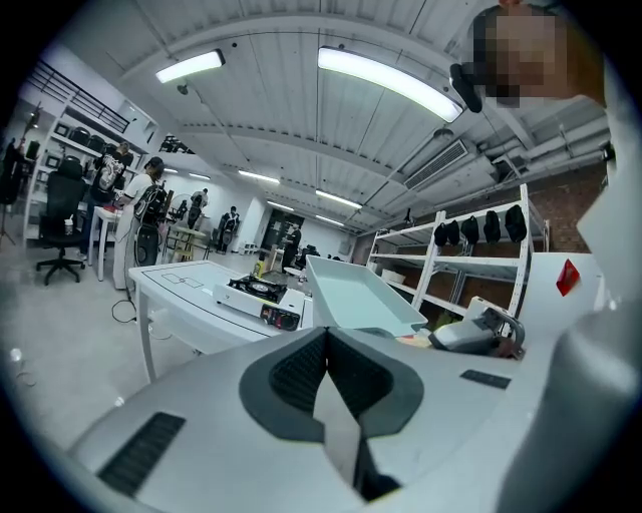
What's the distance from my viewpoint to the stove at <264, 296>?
53.9cm
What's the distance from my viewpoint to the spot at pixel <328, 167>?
305.1cm
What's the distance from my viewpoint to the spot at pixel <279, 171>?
384.9cm
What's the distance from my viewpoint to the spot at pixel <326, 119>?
175.5cm
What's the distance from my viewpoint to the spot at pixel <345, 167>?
285.6cm
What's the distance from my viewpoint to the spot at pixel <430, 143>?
149.2cm
